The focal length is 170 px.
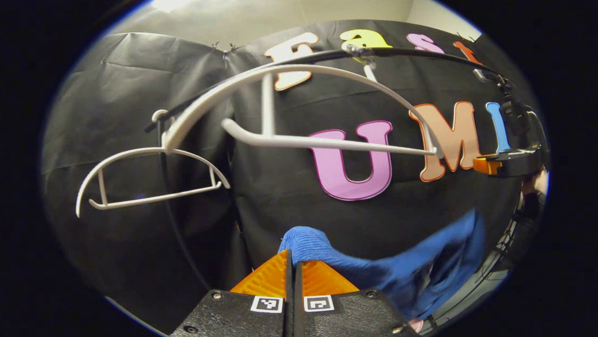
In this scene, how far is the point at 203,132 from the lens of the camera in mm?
577

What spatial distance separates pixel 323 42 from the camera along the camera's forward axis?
57.5 centimetres

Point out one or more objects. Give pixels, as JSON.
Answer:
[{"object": "big white hanger", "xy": [326, 143]}, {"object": "blue garment", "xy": [406, 271]}, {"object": "black rail", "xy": [422, 53]}]

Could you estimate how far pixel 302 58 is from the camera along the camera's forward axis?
0.651 ft

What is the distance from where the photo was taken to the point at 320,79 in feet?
1.973

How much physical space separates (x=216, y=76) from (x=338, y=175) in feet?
2.588

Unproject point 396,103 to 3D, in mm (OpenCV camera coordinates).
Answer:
(353, -264, 505)

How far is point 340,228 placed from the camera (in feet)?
1.951

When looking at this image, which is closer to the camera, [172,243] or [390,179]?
[172,243]

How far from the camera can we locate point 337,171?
0.618 m

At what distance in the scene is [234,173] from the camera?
28.45 inches

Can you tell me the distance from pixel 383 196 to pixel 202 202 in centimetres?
63.9

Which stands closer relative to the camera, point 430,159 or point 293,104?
point 430,159

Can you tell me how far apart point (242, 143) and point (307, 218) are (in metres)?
0.448

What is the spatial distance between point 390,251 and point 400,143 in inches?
18.20

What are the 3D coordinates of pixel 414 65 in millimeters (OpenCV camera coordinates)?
(476, -477, 455)

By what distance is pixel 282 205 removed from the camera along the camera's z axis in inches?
25.97

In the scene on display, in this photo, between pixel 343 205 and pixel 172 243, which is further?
pixel 343 205
